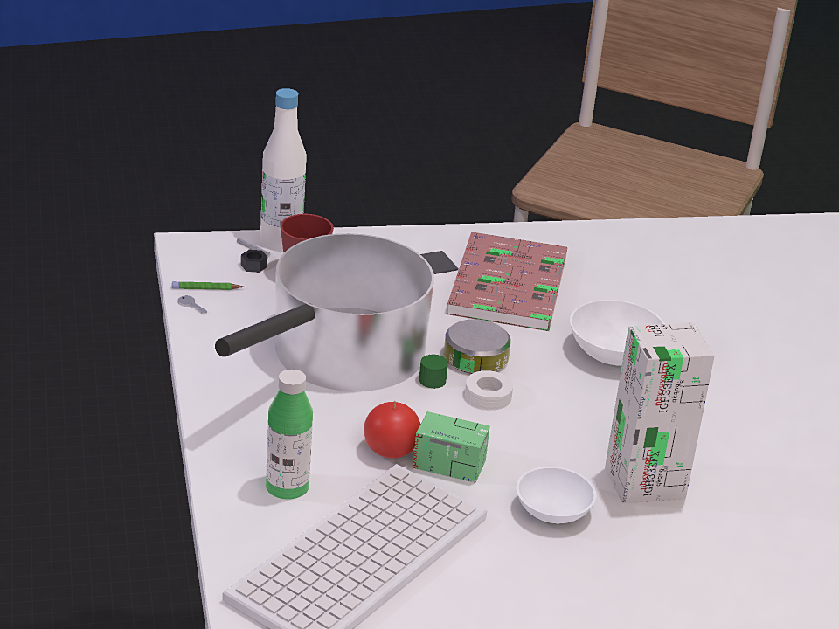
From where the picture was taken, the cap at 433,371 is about 2.17 m away.
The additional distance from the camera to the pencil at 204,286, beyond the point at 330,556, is 0.47 m.
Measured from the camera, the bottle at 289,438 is 1.93 m away.
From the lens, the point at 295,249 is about 2.24 m away.
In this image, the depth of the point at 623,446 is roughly 2.00 m.
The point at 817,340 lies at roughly 2.36 m from the camera.
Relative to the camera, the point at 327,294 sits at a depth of 2.31 m.
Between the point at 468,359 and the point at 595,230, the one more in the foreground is the point at 468,359.
